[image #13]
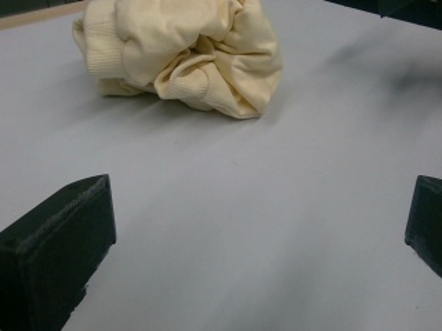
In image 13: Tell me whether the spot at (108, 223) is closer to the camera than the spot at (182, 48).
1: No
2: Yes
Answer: 2
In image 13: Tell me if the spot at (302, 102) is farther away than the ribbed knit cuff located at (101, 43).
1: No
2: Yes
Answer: 2
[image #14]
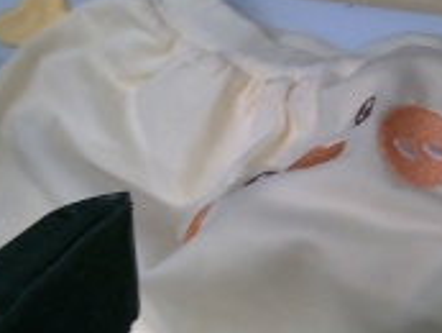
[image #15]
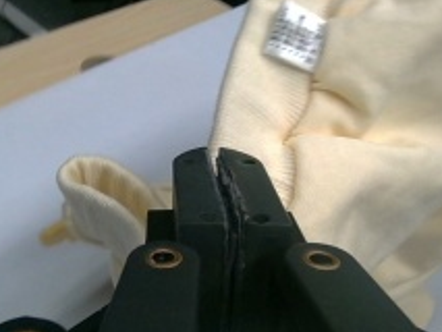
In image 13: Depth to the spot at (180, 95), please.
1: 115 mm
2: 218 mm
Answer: 2
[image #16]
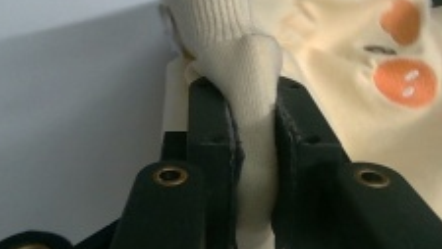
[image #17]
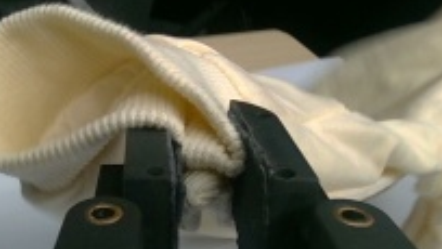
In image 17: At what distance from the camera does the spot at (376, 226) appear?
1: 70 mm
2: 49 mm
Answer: 1
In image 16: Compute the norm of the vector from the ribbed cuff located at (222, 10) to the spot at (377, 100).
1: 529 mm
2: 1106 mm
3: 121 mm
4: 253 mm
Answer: 3
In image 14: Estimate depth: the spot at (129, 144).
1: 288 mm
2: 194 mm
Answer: 1
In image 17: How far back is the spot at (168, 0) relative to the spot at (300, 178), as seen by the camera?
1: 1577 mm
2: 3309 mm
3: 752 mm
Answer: 1
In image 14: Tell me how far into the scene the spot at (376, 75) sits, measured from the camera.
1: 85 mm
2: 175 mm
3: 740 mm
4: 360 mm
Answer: 2
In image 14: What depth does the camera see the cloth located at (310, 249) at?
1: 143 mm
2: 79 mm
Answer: 1
